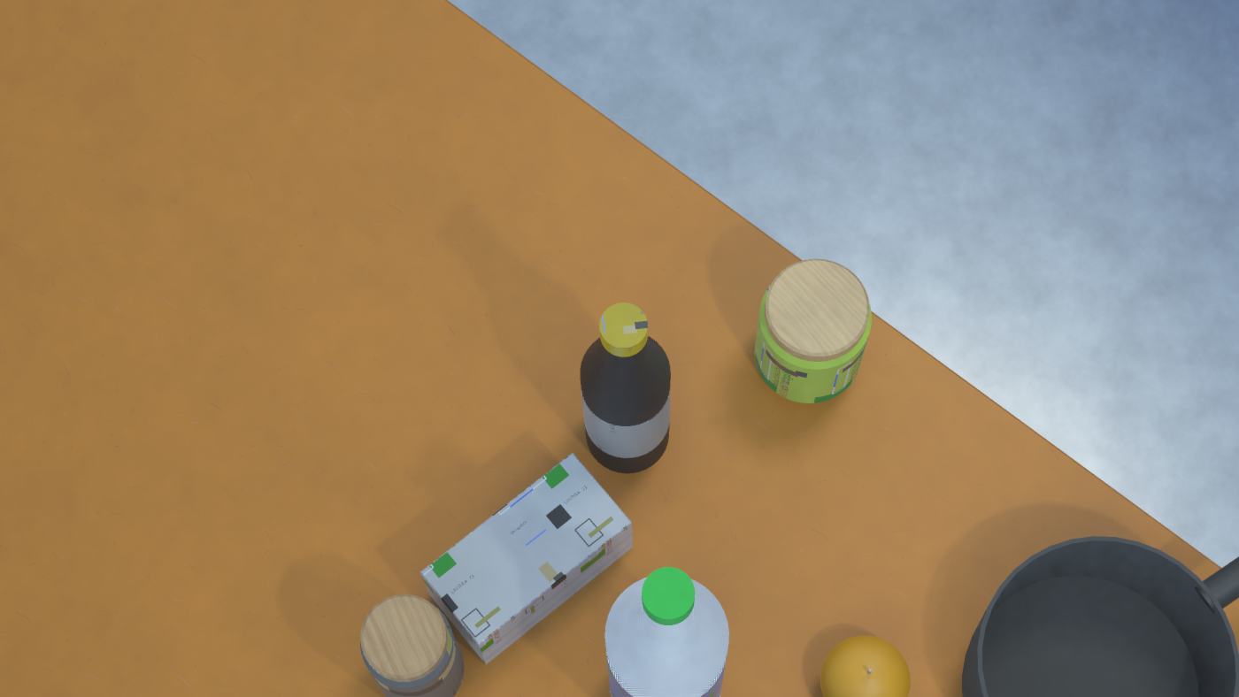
Input: Compute the depth of the box at x=528, y=558 in camera coordinates. In m, please. Just the number.
Output: 1.48
Input: Find the depth of the bottle at x=666, y=639. In m, please. Just the number.
Output: 1.28
Input: What's the distance from my viewpoint to the jar at x=812, y=331? In m, please. Just the number.
Output: 1.49
Input: Which is at a greater distance from the camera, pixel x=674, y=631 or pixel x=1036, y=670?
Output: pixel x=1036, y=670
